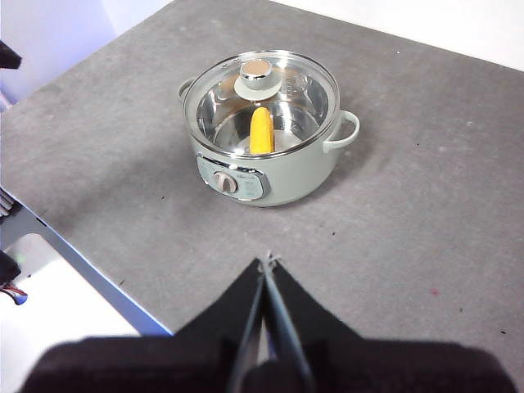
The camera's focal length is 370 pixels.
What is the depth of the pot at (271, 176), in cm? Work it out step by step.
Real size: about 24.3 cm
Edges: (197, 166), (337, 86)
Apparent size = sqrt((337 - 197)^2 + (166 - 86)^2) = 161 px
Depth = focal length * real size / apparent size = 370 * 24.3 / 161 = 55.8 cm
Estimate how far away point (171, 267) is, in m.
0.56
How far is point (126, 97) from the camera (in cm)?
80.2
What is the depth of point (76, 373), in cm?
5.2
